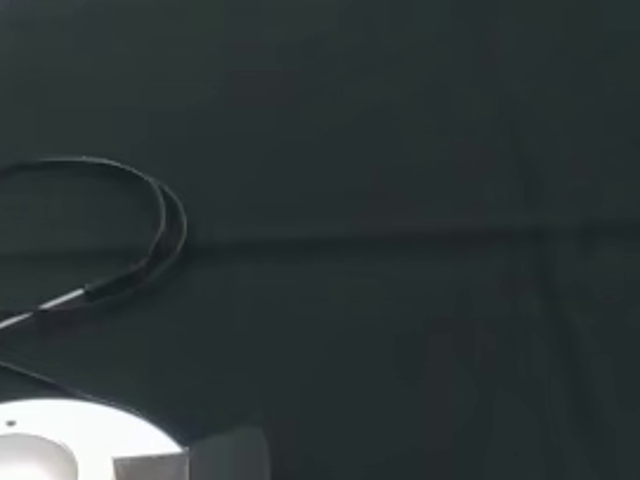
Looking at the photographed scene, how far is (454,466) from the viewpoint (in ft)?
2.184

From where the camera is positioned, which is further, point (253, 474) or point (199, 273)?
point (199, 273)

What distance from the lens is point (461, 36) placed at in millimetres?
975

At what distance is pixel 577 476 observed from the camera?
2.168 feet

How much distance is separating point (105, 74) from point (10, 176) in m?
0.121

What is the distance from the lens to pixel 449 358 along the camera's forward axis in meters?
0.725

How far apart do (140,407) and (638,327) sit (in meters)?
0.257

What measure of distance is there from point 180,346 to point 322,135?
0.204m

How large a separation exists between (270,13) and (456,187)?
23.5 cm

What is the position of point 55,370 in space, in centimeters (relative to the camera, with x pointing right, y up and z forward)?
(-13.3, -6.6, 72.2)

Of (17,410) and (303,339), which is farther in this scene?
(303,339)

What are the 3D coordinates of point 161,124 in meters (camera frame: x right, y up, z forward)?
(-0.098, 0.072, 0.895)

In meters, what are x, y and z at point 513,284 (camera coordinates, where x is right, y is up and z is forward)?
(0.103, -0.024, 0.769)

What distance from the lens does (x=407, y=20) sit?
3.258 ft

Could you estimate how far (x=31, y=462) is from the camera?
1.705 feet

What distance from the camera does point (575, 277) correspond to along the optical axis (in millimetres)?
773

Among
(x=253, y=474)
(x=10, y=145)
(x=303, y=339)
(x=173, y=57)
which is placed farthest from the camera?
(x=173, y=57)

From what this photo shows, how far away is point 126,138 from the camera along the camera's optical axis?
88.4 centimetres

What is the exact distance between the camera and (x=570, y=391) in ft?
2.314

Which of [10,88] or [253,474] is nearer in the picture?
[253,474]

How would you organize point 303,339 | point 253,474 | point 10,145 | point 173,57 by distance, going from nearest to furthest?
point 253,474 → point 303,339 → point 10,145 → point 173,57

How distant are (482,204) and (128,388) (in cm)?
24.0

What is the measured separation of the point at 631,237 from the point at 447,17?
0.855 feet
